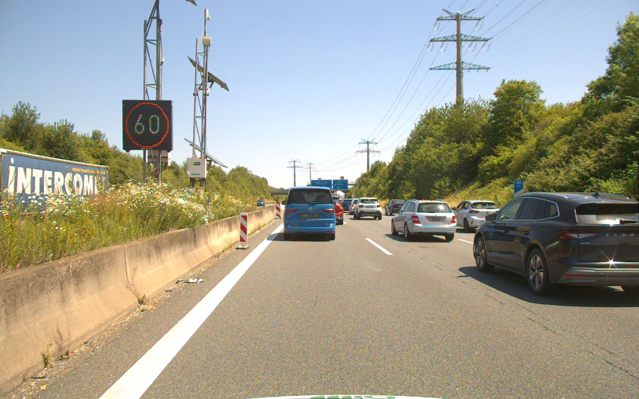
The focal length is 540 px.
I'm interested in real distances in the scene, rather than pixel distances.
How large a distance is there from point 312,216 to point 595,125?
82.6 feet

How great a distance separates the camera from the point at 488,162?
55.0 metres

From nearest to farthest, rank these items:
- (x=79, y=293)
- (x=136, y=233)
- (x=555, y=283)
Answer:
1. (x=79, y=293)
2. (x=555, y=283)
3. (x=136, y=233)

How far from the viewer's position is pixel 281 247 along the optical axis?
53.8ft

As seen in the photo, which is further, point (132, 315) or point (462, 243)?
point (462, 243)

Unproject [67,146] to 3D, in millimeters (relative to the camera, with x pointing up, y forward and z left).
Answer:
(5477, 61511, 29487)

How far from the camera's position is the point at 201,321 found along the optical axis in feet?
21.5

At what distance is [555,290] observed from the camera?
27.4 ft

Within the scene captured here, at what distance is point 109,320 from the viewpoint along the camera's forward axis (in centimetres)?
617

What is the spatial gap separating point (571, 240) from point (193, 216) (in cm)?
752

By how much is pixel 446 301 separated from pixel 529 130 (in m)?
53.4

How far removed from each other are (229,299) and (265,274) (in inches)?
105

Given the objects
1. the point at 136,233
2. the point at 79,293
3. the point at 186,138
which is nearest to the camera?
the point at 79,293

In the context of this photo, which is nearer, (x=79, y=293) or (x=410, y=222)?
(x=79, y=293)

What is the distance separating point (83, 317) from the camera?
565 centimetres

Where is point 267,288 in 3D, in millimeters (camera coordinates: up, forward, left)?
(-1461, 8969, 950)

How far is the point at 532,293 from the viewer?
28.6 feet

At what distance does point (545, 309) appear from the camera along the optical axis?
24.7ft

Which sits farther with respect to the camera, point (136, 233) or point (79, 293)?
point (136, 233)

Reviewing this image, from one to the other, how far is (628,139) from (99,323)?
30934mm

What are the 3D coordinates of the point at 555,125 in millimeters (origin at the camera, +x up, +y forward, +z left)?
(5758, 45559, -19539)

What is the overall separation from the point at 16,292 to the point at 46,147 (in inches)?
2531

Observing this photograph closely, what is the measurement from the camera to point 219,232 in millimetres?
15139
